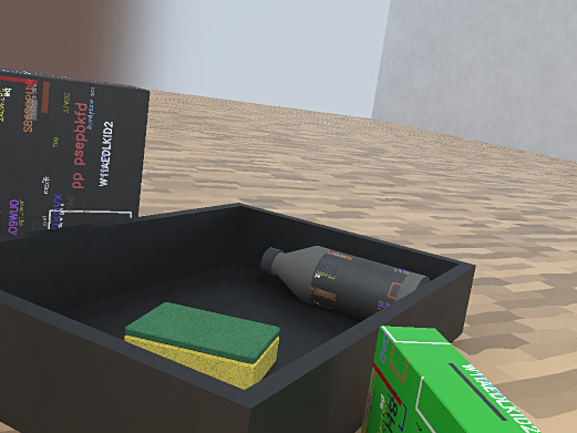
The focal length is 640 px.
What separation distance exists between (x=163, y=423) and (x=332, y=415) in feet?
0.37

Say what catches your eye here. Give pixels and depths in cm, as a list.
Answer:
- box (53, 152): 64.7 cm
- sponge (208, 342): 47.9 cm

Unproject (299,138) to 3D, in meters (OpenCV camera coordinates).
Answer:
(0.049, -0.323, 2.693)

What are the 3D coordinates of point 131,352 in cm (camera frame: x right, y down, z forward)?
(-8.3, 7.3, 35.2)

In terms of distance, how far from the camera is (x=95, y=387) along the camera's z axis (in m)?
0.36

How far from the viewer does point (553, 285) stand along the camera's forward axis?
905 mm

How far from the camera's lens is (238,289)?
698 mm

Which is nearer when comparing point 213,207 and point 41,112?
point 41,112

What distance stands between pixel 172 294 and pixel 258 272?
0.14 meters

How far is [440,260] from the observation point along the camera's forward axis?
0.65m

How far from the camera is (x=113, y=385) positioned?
1.163 ft

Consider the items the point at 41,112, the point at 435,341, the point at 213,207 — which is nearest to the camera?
the point at 435,341

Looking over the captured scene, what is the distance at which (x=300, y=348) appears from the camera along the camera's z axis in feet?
1.85

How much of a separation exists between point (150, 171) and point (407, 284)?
885 mm

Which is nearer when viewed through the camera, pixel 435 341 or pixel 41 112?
pixel 435 341

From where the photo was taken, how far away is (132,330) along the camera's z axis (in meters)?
0.49

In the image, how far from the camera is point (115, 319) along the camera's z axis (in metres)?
0.58

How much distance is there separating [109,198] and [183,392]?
0.39 m
